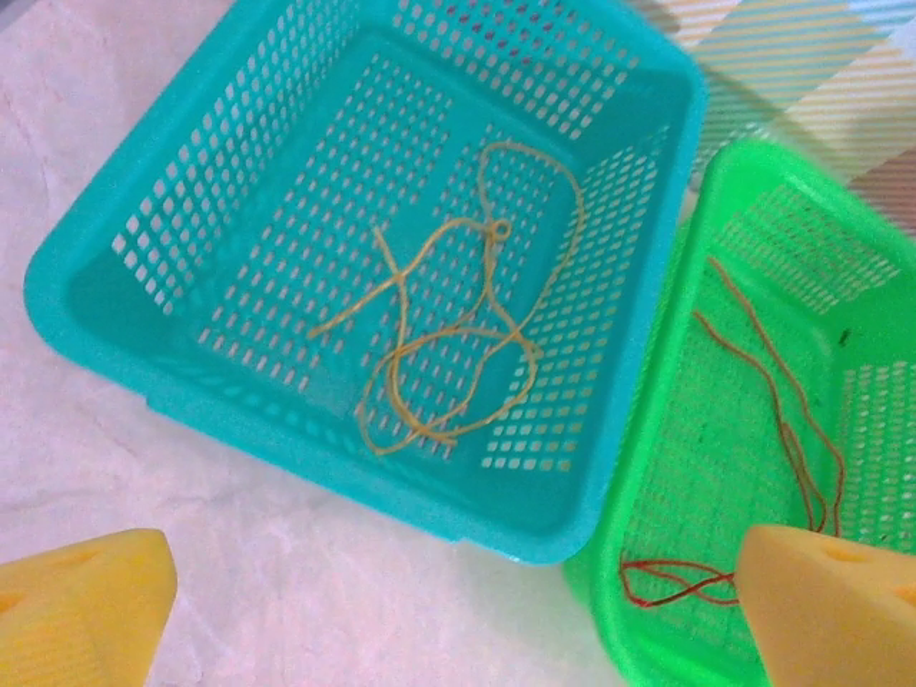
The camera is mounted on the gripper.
sideways and up-down gripper shift to the teal basket at 325,122 - 0.085 metres left, 0.042 metres up.
remaining end effector advance to the teal basket at 325,122 - 0.342 metres.
